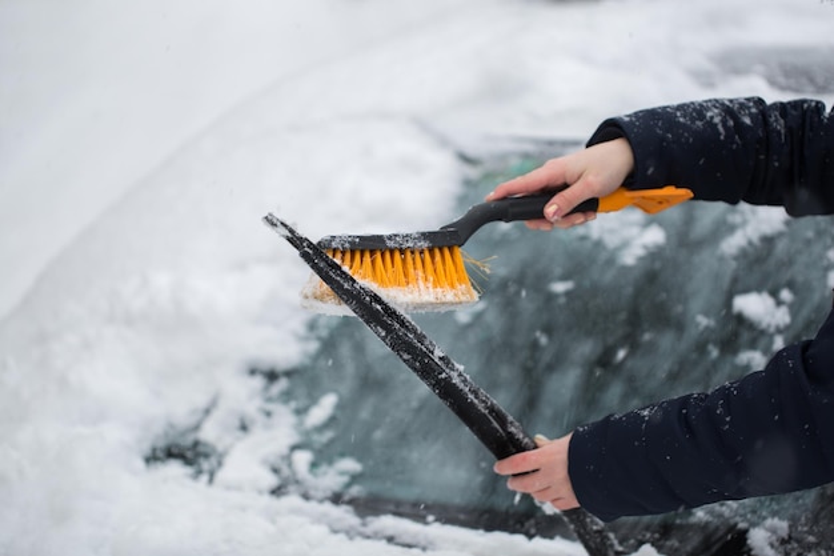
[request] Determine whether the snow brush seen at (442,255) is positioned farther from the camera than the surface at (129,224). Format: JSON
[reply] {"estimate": false}
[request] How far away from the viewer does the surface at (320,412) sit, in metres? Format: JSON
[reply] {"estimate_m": 1.32}
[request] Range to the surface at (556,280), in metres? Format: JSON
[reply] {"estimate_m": 1.37}
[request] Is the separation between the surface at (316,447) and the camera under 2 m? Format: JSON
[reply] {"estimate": true}
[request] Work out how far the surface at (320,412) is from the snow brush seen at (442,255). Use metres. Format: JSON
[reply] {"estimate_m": 0.26}
